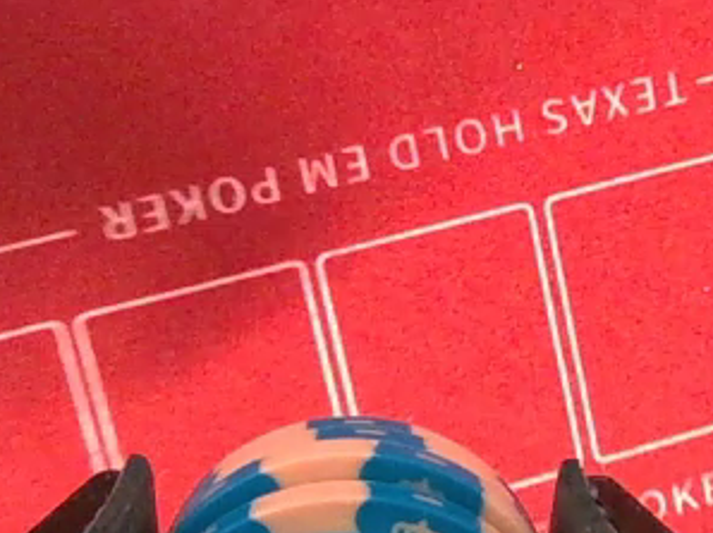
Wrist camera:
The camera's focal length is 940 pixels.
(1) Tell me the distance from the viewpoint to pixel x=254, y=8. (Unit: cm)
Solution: 13.7 centimeters
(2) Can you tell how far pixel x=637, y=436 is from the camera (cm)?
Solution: 15.8 centimeters
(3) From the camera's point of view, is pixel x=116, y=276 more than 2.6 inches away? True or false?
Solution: True
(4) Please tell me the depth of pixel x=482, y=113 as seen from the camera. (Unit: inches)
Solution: 5.7 inches
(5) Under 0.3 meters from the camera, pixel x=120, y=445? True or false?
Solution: True
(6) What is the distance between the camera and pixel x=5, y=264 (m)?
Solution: 0.138 meters
